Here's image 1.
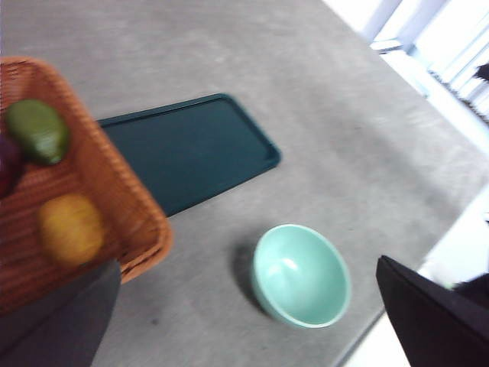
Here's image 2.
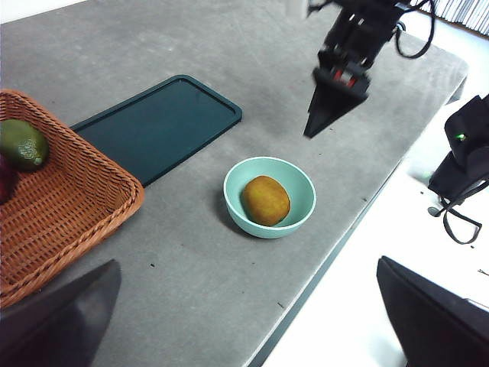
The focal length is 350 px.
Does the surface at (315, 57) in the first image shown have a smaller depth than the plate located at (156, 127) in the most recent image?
No.

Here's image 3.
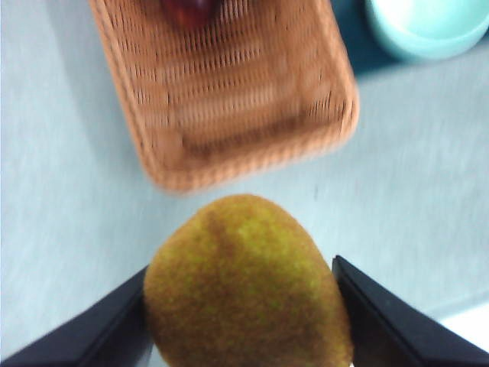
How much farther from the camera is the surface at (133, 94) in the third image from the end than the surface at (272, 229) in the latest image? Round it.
43 centimetres.

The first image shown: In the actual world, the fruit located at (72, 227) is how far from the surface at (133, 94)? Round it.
Around 27 centimetres.

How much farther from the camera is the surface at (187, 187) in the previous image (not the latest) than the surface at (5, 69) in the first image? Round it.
11 centimetres.

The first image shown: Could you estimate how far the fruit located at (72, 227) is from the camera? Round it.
Around 32 centimetres.

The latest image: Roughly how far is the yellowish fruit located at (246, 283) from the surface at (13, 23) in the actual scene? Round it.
Around 41 centimetres.

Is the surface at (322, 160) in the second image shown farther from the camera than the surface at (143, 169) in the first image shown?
Yes.

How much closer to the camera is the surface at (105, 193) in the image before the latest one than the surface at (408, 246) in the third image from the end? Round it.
14 centimetres.

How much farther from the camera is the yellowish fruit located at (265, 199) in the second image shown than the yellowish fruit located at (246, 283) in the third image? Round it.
36 centimetres.

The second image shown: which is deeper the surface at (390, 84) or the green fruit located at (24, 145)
The surface at (390, 84).

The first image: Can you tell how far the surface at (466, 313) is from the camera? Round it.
Around 8 centimetres.

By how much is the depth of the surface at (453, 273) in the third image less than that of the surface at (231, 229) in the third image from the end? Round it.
9 centimetres.

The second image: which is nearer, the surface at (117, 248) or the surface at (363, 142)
The surface at (117, 248).

